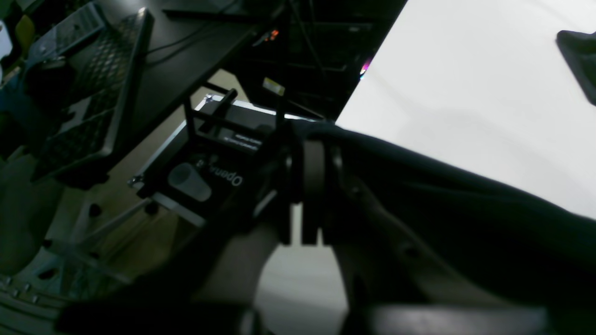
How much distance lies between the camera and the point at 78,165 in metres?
0.278

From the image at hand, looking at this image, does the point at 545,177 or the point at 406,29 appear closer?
the point at 545,177

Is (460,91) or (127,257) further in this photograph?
(127,257)

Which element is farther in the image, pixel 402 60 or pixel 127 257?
pixel 127 257

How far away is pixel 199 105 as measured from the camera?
3.724ft

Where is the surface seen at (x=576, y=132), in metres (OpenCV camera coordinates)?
(0.284, -0.039, 0.258)

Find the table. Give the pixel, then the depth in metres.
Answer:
(466,92), 0.327 metres

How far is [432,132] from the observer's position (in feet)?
1.005

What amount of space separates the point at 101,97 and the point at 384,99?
1.274ft

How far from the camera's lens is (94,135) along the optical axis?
11.54 inches

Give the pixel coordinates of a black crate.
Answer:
(217, 149)

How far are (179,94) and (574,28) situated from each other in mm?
536

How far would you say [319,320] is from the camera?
0.227 meters

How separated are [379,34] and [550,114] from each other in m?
0.685

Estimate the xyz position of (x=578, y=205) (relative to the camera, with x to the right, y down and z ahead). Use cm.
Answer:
(24.6, 3.2, 22.2)

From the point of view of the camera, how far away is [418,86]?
35.5cm

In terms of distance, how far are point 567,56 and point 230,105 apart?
1075 mm

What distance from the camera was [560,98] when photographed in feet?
0.935

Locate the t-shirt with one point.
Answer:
(466, 209)

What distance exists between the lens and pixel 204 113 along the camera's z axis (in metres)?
1.028
